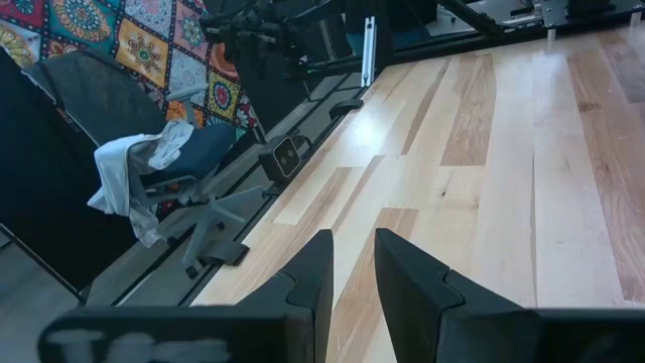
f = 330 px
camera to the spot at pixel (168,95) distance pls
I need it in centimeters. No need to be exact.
In this image, the depth of the spot at pixel (168,95) is roughly 206cm.
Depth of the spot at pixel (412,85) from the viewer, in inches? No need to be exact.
In this image, the depth of the spot at pixel (412,85) is roughly 23in.
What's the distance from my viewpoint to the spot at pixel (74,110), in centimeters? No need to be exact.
Relative to the camera, the spot at pixel (74,110) sits at a depth of 113cm.
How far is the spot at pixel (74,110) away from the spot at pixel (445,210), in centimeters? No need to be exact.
The straight-line distance between the spot at pixel (74,110) and the spot at pixel (445,210) is 131cm.
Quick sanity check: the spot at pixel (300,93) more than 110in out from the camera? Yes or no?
Yes
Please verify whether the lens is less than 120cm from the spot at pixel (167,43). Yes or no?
No
